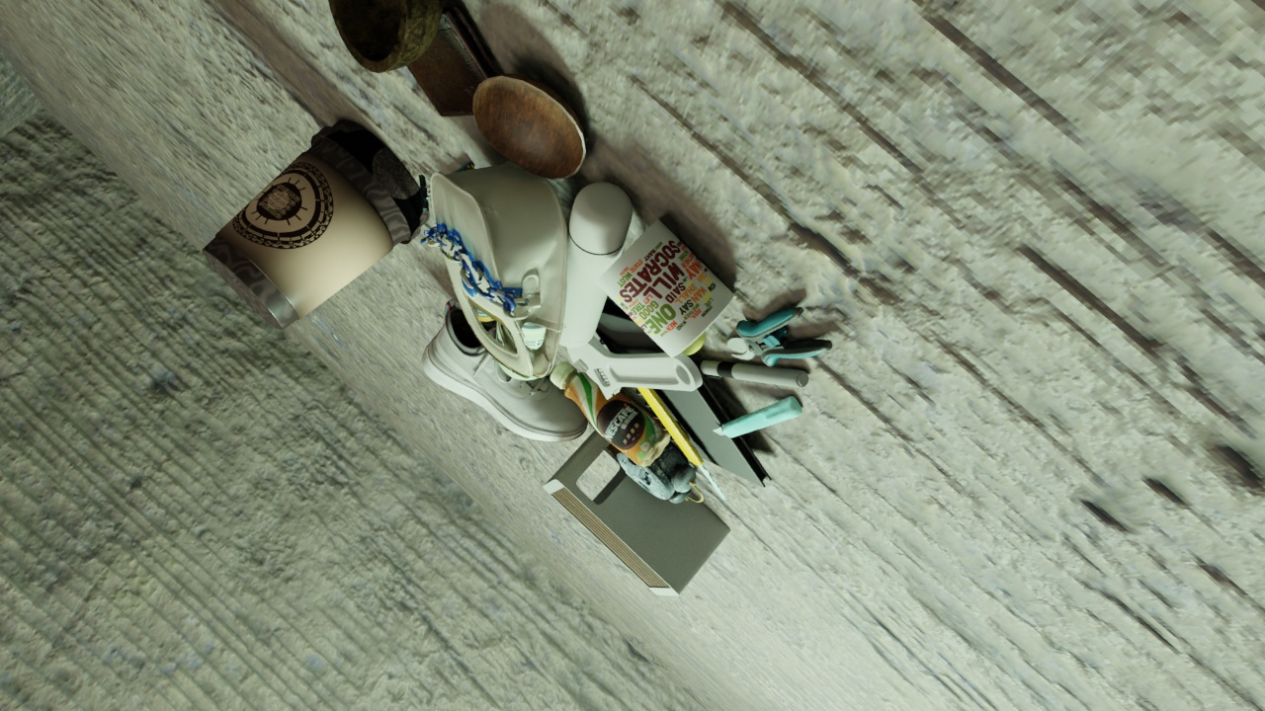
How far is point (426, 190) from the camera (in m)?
0.98
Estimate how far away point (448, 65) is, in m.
0.77
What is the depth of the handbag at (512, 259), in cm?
85.2
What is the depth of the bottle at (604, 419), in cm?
112.4
